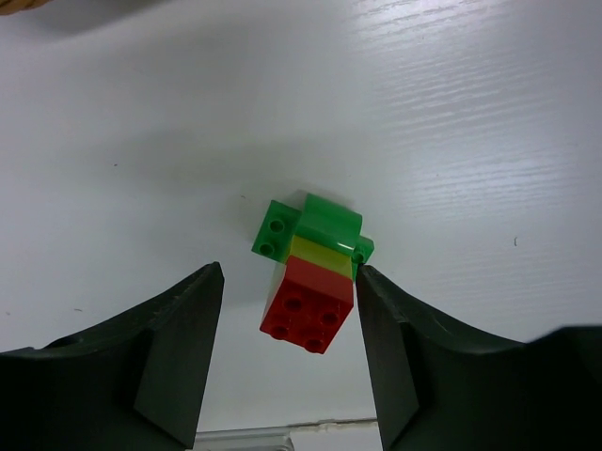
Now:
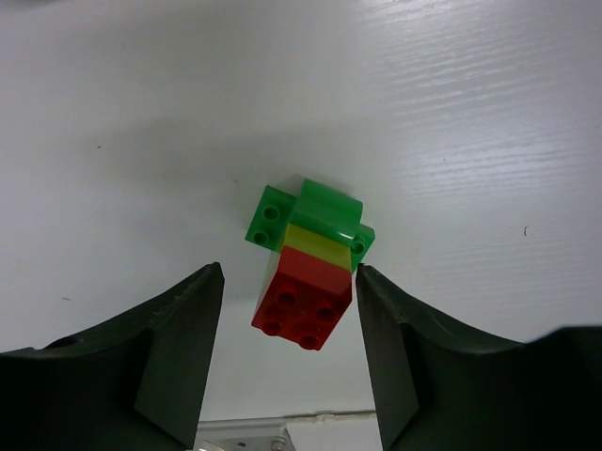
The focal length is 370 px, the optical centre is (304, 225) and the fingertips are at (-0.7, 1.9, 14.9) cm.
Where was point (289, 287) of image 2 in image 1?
[295, 294]
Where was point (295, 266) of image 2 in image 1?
[301, 274]
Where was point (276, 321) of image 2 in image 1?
[283, 326]
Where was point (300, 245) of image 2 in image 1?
[305, 255]
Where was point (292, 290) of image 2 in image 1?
[298, 296]
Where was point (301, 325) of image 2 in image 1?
[306, 329]
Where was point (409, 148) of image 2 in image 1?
[404, 165]
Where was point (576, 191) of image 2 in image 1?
[560, 203]
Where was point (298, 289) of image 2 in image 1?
[303, 295]
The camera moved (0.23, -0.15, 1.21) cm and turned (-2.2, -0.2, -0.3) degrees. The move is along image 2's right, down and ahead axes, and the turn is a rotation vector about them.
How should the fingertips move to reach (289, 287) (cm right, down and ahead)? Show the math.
In image 1: (295, 294)
Lens distortion: small
Corrected for the turn = (295, 294) rotated by (2.2, 0.2, 0.3) degrees = (296, 279)
Shift in y = 279 - 287 = -8 px, too small to triangulate
Depth by eye ≈ 14.1 cm
Right of the camera = (x - centre x) * depth / focal length = (289 - 304) * 14.1 / 370 = -0.6 cm
Down from the camera = (y - centre y) * depth / focal length = (287 - 225) * 14.1 / 370 = 2.4 cm
Offset = (right, down, depth) - fingertips = (-0.6, 2.4, 14.1) - (-0.7, 1.9, 14.9) = (0.1, 0.5, -0.8) cm
Between the fingers? yes
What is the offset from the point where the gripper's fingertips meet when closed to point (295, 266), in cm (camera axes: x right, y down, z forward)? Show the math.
In image 1: (301, 274)
Lens distortion: small
Corrected for the turn = (301, 274) rotated by (2.2, 0.2, 0.3) degrees = (302, 260)
Shift in x = 302 - 295 = 7 px, too small to triangulate
Depth by eye ≈ 14.6 cm
Right of the camera = (x - centre x) * depth / focal length = (295 - 304) * 14.6 / 370 = -0.4 cm
Down from the camera = (y - centre y) * depth / focal length = (266 - 225) * 14.6 / 370 = 1.6 cm
Offset = (right, down, depth) - fingertips = (-0.4, 1.6, 14.6) - (-0.7, 1.9, 14.9) = (0.3, -0.3, -0.3) cm
Between the fingers? yes
